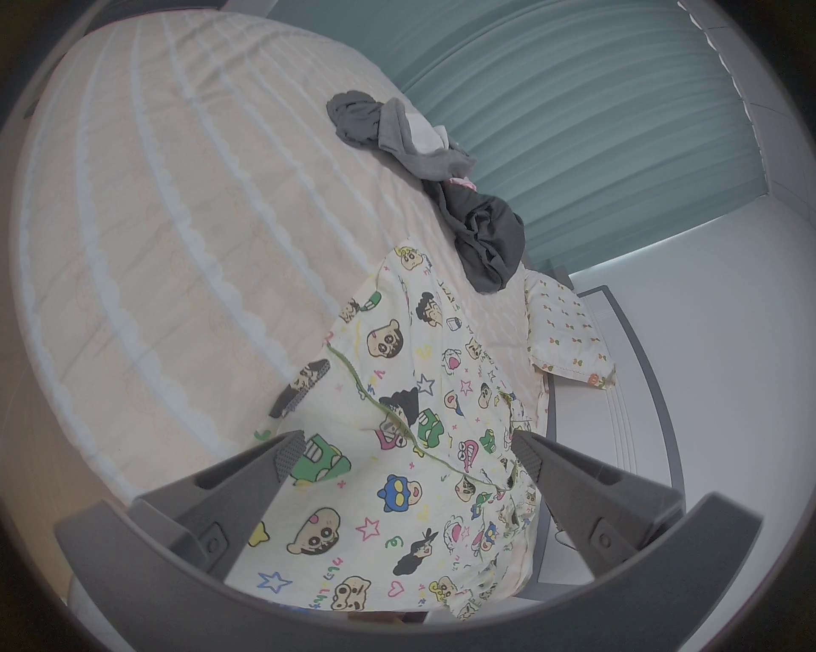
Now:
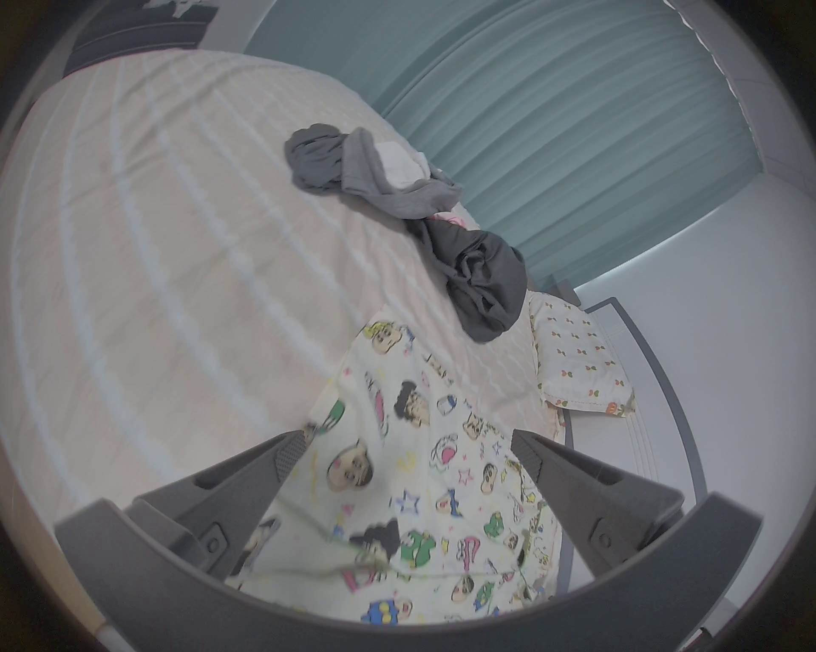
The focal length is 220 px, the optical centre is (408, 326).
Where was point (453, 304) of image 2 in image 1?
[460, 256]
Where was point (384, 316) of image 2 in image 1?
[409, 244]
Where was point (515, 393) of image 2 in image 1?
[507, 343]
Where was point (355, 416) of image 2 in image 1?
[389, 304]
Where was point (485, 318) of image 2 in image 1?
[486, 269]
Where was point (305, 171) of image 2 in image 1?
[348, 126]
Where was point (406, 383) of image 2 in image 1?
[425, 294]
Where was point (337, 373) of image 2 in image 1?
[377, 271]
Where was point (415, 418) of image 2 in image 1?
[431, 320]
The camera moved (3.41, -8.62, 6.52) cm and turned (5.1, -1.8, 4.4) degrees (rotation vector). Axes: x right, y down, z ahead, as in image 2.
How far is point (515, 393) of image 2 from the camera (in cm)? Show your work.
In image 1: (507, 343)
Lens distortion: too large to triangulate
Estimated depth ≈ 47.9 cm
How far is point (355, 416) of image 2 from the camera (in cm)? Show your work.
In image 1: (389, 304)
Lens distortion: small
Corrected for the turn = (389, 304) rotated by (-5.1, 1.8, -4.4) degrees = (395, 325)
Disparity in y = 325 - 416 = -91 px
Pixels from centre = 325 - 326 = -1 px
Depth = (focal length × move down - pixels from centre × move ahead) / disparity = (220 × (-8.62) - (-1) × 6.52) / (-91) = (-1896.4 - (-6.52)) / (-91) = -1889.88 / (-91) = 20.8 cm
